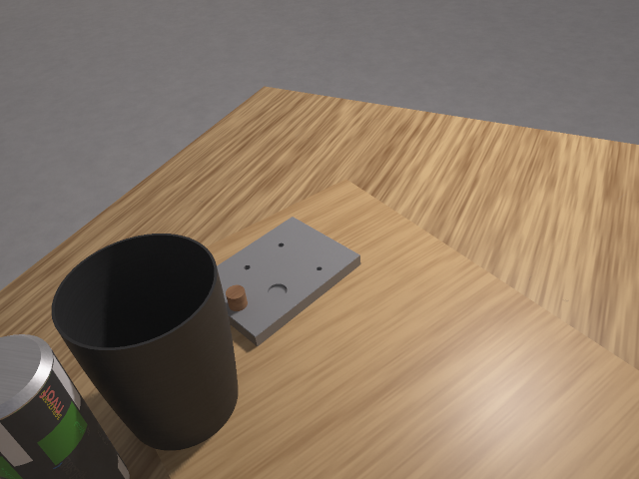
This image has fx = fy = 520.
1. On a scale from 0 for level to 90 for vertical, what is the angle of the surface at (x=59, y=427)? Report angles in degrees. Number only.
90
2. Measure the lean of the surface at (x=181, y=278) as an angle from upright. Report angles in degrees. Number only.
3
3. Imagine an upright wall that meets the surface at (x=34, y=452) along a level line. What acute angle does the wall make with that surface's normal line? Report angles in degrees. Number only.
90
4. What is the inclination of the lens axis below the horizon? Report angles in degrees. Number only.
40
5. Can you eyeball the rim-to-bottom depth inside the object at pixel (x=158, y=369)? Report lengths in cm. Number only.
11
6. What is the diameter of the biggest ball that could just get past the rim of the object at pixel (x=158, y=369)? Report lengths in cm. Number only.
9
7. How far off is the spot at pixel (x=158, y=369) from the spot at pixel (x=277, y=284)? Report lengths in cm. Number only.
18
